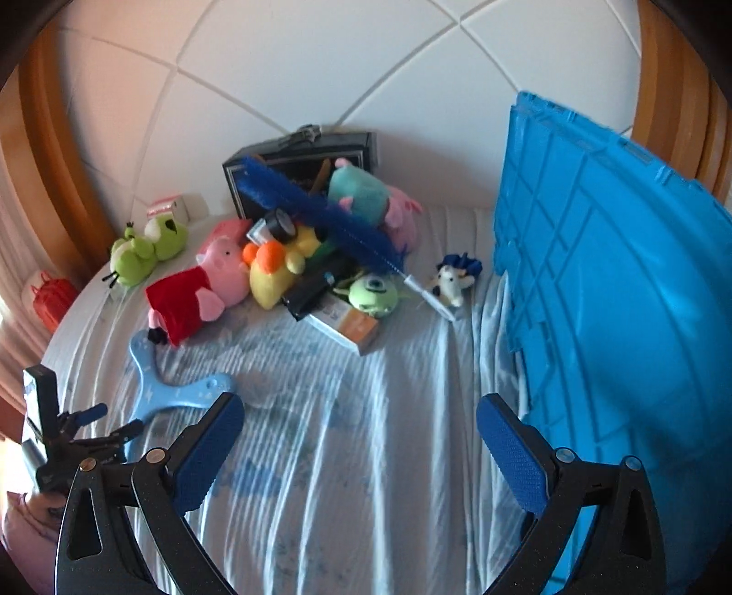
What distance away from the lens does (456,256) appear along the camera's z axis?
419 mm

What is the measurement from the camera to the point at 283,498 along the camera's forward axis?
24.4 centimetres

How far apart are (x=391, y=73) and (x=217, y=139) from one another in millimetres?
398

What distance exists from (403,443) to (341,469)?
2.84 inches

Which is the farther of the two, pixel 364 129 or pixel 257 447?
pixel 364 129

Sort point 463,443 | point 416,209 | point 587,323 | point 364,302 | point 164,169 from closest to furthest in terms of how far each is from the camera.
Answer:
point 587,323, point 463,443, point 364,302, point 416,209, point 164,169

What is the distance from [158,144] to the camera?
476 mm

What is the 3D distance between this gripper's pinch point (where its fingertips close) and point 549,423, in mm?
144

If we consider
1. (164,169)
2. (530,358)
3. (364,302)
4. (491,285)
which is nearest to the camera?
(530,358)

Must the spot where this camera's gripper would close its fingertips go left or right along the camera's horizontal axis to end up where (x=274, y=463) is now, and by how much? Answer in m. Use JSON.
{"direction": "left", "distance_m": 0.097}

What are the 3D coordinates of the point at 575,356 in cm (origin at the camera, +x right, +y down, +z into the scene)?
(13.6, 2.8, 13.9)

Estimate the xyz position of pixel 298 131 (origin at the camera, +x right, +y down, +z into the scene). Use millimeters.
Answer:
(-114, -332, 433)

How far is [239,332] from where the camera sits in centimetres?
39.6

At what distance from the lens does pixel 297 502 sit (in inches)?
9.50

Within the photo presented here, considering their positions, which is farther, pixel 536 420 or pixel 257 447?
pixel 257 447

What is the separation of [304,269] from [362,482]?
0.929 feet

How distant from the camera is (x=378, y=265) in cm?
37.8

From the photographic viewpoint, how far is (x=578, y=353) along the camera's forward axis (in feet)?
0.447

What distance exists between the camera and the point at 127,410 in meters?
0.305

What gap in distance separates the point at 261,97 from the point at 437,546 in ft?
2.476

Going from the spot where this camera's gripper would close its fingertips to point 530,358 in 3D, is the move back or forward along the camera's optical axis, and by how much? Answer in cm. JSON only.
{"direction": "forward", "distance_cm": 7.8}

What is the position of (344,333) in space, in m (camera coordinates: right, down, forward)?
(-0.020, 0.027, 0.352)

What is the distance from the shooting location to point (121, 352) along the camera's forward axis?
1.234 feet

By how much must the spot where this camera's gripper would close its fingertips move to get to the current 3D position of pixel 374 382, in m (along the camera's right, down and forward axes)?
(0.016, 0.047, 0.201)

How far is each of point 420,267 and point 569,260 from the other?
30.5 centimetres

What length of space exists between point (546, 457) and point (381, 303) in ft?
0.999

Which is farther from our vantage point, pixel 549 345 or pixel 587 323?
pixel 549 345
